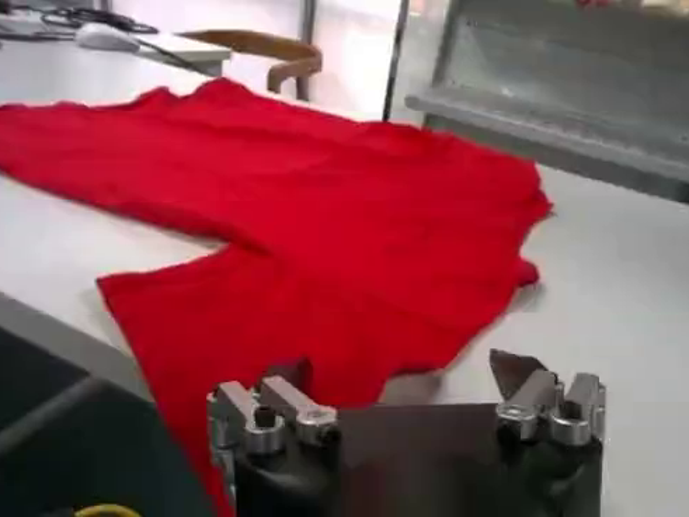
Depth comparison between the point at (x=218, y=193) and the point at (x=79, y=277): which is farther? the point at (x=218, y=193)
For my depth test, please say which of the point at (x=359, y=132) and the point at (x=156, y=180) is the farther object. the point at (x=359, y=132)
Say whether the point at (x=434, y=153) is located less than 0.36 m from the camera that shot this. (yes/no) no
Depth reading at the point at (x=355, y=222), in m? ~0.379 m
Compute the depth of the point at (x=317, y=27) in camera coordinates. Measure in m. ~2.087 m
